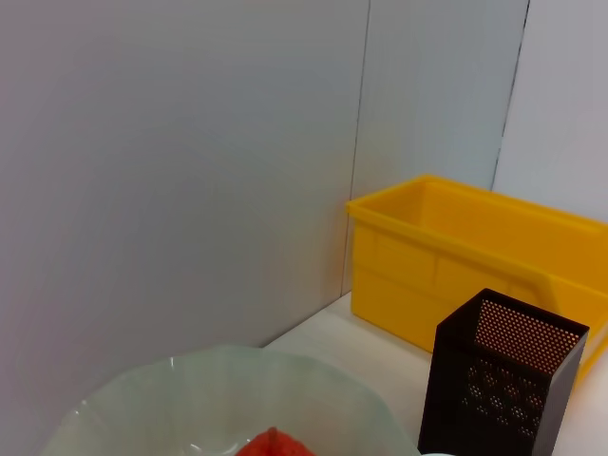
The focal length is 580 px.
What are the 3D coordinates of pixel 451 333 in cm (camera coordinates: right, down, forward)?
(9.4, 6.4, 35.6)

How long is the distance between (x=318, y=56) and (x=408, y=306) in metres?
0.228

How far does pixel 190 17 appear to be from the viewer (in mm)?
352

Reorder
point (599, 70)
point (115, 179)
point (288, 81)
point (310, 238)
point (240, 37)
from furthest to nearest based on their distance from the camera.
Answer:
point (599, 70)
point (310, 238)
point (288, 81)
point (240, 37)
point (115, 179)

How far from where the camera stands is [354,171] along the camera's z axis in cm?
55.5

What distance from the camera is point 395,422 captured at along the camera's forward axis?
1.176ft

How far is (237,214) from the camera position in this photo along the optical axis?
0.439 m

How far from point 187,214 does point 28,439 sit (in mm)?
168

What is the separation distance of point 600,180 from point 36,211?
74.1 cm

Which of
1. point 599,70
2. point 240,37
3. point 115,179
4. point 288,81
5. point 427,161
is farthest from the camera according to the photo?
point 599,70

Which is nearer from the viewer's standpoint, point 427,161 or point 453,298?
point 453,298

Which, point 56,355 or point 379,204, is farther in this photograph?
point 379,204

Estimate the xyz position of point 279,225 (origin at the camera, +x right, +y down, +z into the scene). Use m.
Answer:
(-0.015, -0.004, 0.486)

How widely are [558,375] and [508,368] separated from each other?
0.027 meters

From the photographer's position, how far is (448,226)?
0.599 meters

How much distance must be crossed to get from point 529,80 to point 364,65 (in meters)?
0.400

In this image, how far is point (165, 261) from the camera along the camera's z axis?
39.5 centimetres

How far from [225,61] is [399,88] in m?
0.242

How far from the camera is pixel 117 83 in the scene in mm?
326

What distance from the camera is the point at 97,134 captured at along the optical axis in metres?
0.326

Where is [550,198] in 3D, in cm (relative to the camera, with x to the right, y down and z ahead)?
(36.5, -4.7, 84.3)

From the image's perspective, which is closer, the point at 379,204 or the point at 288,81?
the point at 288,81

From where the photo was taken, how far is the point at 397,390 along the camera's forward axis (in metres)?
0.471
